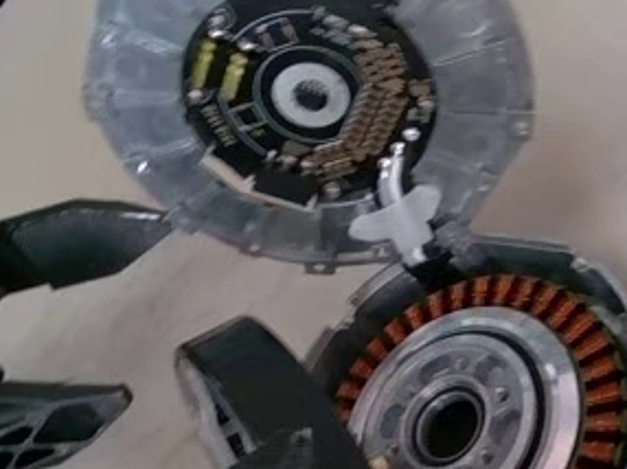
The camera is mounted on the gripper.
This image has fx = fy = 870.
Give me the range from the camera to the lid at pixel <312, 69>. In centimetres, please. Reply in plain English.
The lid at pixel <312, 69> lies at roughly 17.2 centimetres from the camera.
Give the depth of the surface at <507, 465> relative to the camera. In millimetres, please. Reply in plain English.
Relative to the camera, the surface at <507, 465> sits at a depth of 157 millimetres.
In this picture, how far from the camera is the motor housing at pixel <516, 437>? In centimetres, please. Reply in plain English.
Looking through the camera, the motor housing at pixel <516, 437> is about 15.9 centimetres away.
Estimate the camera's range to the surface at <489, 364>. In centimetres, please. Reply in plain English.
The surface at <489, 364> sits 17.2 centimetres from the camera.
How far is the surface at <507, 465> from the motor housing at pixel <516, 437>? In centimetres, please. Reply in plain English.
The straight-line distance between the surface at <507, 465> and the motor housing at pixel <516, 437> is 0.6 centimetres.
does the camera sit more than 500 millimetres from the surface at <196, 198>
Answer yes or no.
No
